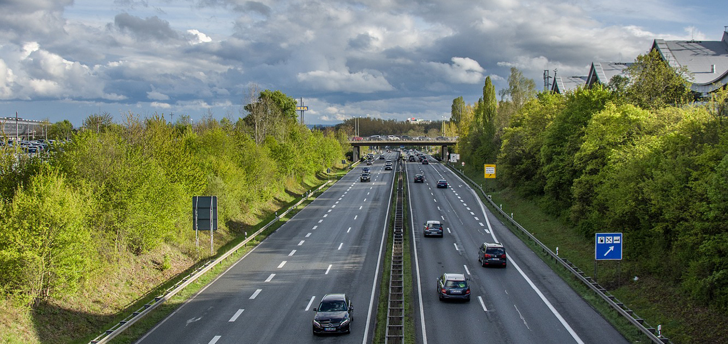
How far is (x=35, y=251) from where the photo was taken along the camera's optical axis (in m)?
23.1

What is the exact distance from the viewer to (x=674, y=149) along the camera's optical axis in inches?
1163

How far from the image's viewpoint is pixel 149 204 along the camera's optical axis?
110 feet

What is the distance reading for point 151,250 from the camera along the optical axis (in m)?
36.5

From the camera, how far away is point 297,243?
44.9m

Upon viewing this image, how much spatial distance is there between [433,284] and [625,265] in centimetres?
1215

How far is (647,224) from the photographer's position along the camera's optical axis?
31828 mm

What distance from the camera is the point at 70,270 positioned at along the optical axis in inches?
958

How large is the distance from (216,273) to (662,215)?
26.6 metres

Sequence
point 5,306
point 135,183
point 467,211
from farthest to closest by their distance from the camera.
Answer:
point 467,211 → point 135,183 → point 5,306

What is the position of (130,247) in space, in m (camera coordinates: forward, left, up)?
(35.00, 15.36, -4.98)

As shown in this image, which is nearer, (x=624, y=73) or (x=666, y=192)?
(x=666, y=192)

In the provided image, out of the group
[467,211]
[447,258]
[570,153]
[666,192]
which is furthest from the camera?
[467,211]

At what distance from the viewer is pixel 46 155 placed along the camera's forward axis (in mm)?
30281

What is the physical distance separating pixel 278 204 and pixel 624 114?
43.6m

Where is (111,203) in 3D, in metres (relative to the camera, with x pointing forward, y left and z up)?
(31.52, 14.95, -1.89)

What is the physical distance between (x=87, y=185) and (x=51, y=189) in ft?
16.9

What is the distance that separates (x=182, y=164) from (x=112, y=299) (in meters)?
14.0

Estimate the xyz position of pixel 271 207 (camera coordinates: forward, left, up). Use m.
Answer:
(65.44, 11.44, -4.41)

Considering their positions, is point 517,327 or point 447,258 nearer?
point 517,327

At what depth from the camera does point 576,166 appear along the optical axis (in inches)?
1767

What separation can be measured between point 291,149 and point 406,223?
28.6m

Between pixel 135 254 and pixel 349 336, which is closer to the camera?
pixel 349 336
